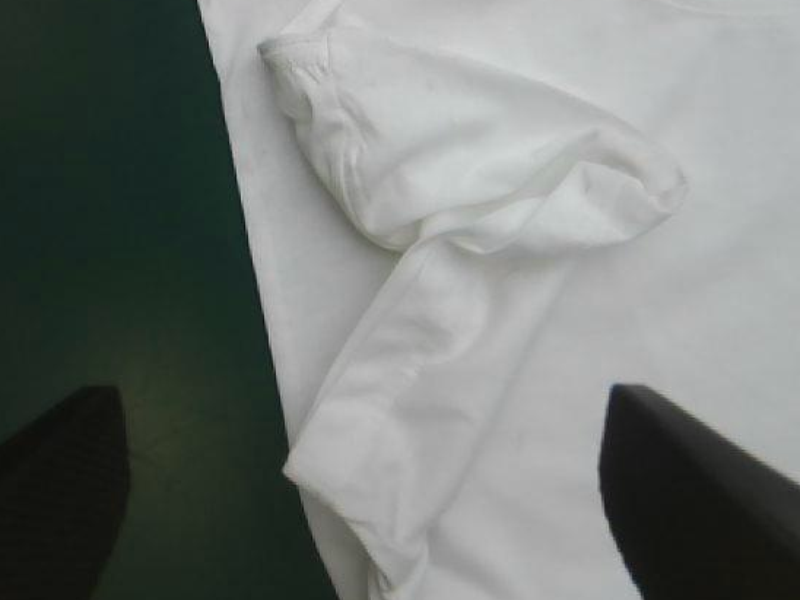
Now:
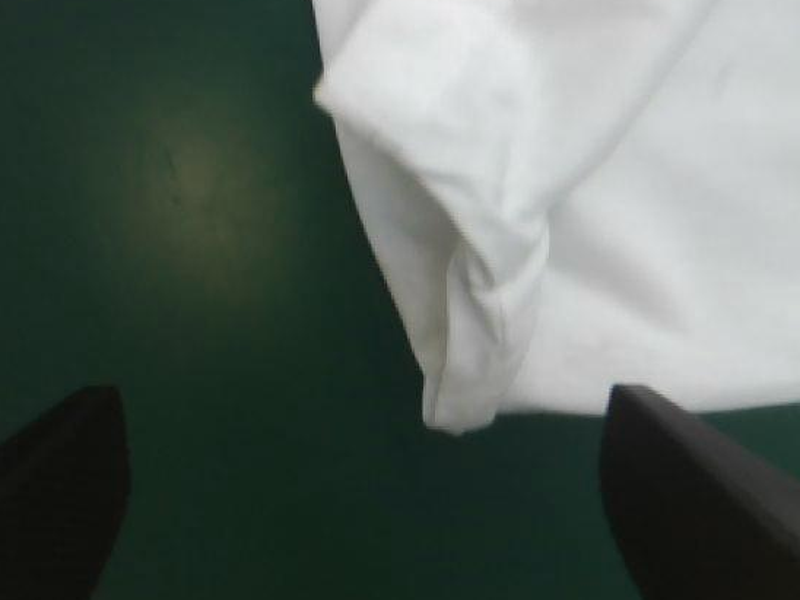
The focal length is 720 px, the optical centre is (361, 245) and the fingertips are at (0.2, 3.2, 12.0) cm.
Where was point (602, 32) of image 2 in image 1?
[442, 426]
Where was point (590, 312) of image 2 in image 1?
[460, 597]
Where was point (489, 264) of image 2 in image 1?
[389, 577]
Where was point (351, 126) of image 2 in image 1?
[305, 490]
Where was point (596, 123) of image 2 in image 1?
[444, 480]
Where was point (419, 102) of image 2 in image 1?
[343, 474]
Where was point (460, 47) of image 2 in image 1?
[365, 436]
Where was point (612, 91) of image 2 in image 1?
[451, 460]
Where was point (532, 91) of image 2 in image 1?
[408, 459]
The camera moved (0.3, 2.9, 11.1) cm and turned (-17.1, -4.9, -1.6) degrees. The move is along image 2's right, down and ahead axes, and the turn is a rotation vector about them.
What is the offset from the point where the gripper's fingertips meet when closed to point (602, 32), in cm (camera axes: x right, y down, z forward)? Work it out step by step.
Match in image 1: (442, 426)
Lens distortion: small
Without the rotation = (442, 426) rotated by (17.1, 4.9, 1.6) degrees = (500, 211)
Parallax in y = 211 − 32 = 179 px
Pixels from centre = 211 − 245 = -34 px
Depth = (focal length × move down − pixels from centre × move ahead) / parallax = (720 × 2.9 − (-34) × 11.1) / 179 = (2088 − (-377.4)) / 179 = 2465.4 / 179 = 13.8 cm
Right of the camera = (x − centre x) × depth / focal length = (602 − 361) × 13.8 / 720 = 4.6 cm
Down from the camera = (y − centre y) × depth / focal length = (32 − 245) × 13.8 / 720 = -4.1 cm
Offset = (right, down, depth) − fingertips = (4.6, -4.1, 13.8) − (0.2, 3.2, 12.0) = (4.4, -7.3, 1.8) cm
Is that point where the fingertips would close? no
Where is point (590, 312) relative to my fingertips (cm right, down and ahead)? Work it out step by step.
Match in image 1: (460, 597)
Lens distortion: small
Without the rotation = (460, 597) rotated by (17.1, 4.9, 1.6) degrees = (506, 365)
Parallax in x = 506 − 590 = -84 px
Pixels from centre = 506 − 361 = 145 px
Depth = (focal length × move right − pixels from centre × move ahead) / parallax = (720 × 0.3 − 145 × 11.1) / (-84) = (216 − 1609.5) / (-84) = -1393.5 / (-84) = 16.6 cm
Right of the camera = (x − centre x) × depth / focal length = (590 − 361) × 16.6 / 720 = 5.3 cm
Down from the camera = (y − centre y) × depth / focal length = (312 − 245) × 16.6 / 720 = 1.5 cm
Offset = (right, down, depth) − fingertips = (5.3, 1.5, 16.6) − (0.2, 3.2, 12.0) = (5.1, -1.7, 4.6) cm
Is that point where the fingertips would close? no
